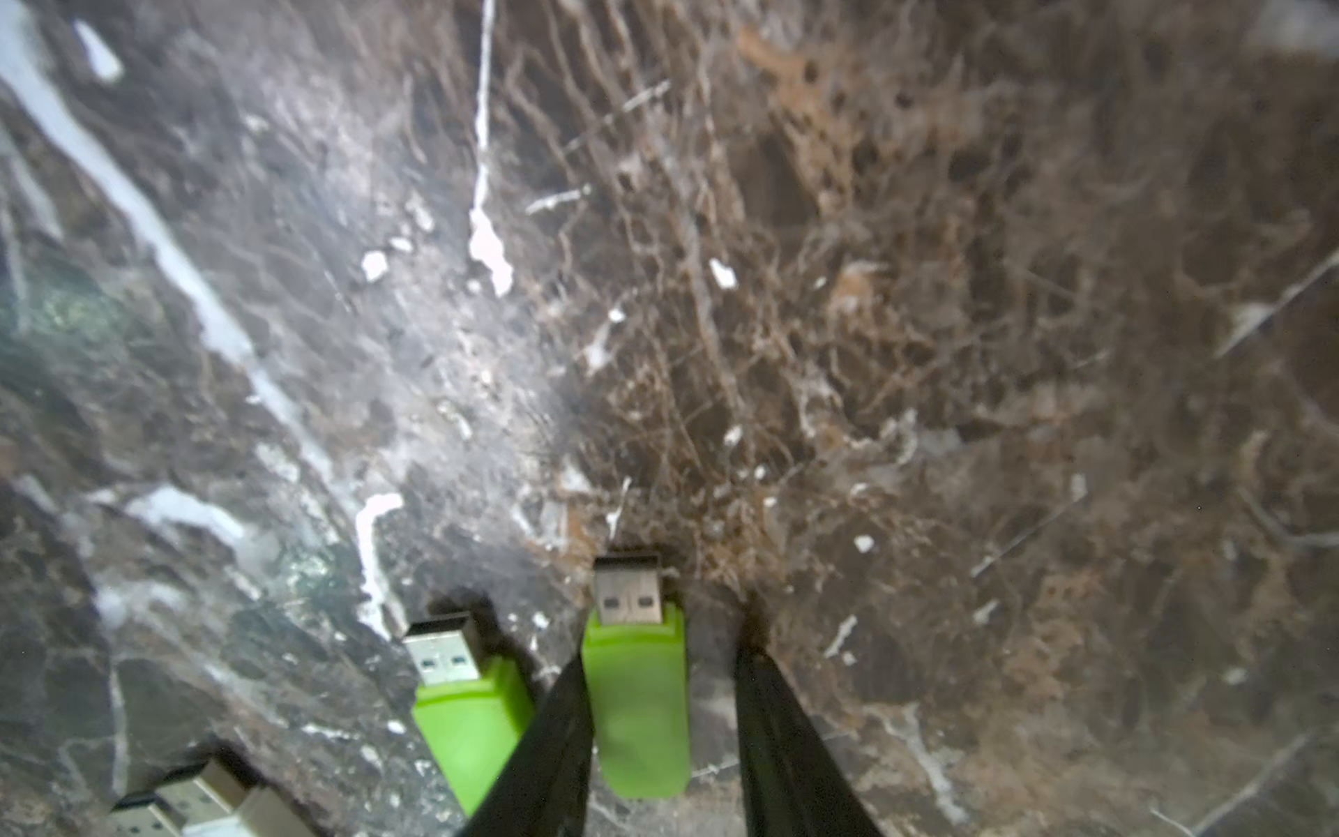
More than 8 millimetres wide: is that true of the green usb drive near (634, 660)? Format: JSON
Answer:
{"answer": true}
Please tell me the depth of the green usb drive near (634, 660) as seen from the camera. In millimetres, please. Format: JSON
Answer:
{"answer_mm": 84}
